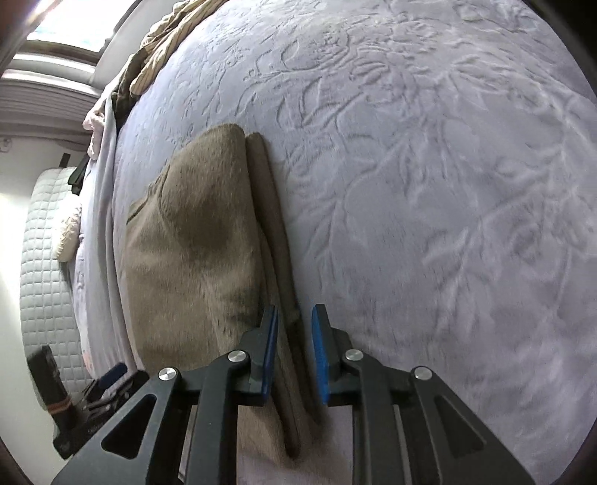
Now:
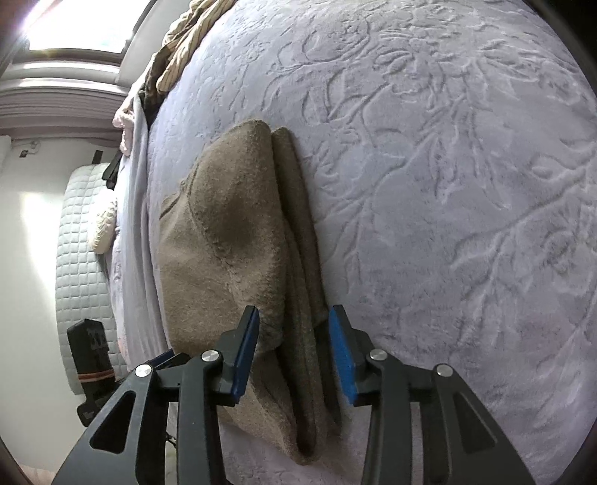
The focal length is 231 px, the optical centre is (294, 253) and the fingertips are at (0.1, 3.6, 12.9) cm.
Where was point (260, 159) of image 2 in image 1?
[235, 162]
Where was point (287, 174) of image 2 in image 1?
[259, 178]
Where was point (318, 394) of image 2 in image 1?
[296, 395]
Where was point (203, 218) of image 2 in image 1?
[176, 219]
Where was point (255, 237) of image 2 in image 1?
[229, 238]
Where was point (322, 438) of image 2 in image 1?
[306, 441]
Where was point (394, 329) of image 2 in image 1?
[370, 324]
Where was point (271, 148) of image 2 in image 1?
[245, 151]
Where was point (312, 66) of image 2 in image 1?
[290, 74]
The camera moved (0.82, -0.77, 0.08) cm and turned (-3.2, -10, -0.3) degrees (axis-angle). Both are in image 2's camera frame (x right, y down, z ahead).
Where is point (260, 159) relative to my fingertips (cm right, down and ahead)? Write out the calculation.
Match in image 1: (235, 162)
Lens distortion: too large to triangulate
Estimated depth ≈ 14.4 cm
Right of the camera ≈ -2.3 cm
Down from the camera ≈ -6.3 cm
From the fingertips = (right, down, depth) - fingertips = (-2.3, -6.3, 14.4) - (0.1, 3.6, 12.9) = (-2.4, -9.9, 1.5) cm
Between the fingers? no
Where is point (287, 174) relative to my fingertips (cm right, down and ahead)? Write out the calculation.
Match in image 1: (259, 178)
Lens distortion: too large to triangulate
Estimated depth ≈ 15.6 cm
Right of the camera ≈ -0.5 cm
Down from the camera ≈ -5.5 cm
From the fingertips = (right, down, depth) - fingertips = (-0.5, -5.5, 15.6) - (0.1, 3.6, 12.9) = (-0.6, -9.1, 2.7) cm
Between the fingers? no
